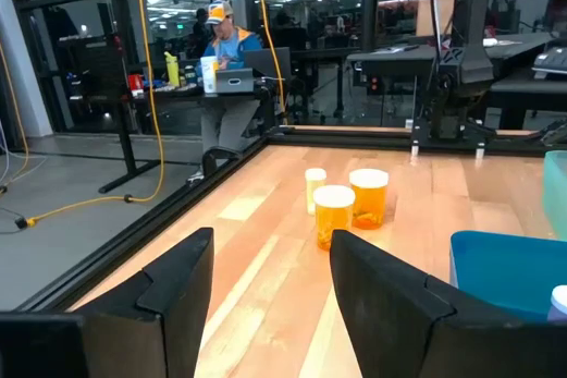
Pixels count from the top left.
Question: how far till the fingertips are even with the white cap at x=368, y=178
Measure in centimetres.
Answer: Approx. 31.0cm.

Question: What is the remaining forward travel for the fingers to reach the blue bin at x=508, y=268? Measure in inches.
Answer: Approx. 6.1in.

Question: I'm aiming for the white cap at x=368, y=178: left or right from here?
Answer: Right.

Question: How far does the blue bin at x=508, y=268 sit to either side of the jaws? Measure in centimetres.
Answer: Right by 21.3cm.

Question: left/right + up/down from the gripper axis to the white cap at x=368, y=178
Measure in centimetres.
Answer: Right by 14.2cm / down by 8.2cm.

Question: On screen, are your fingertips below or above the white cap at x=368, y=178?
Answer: Below.

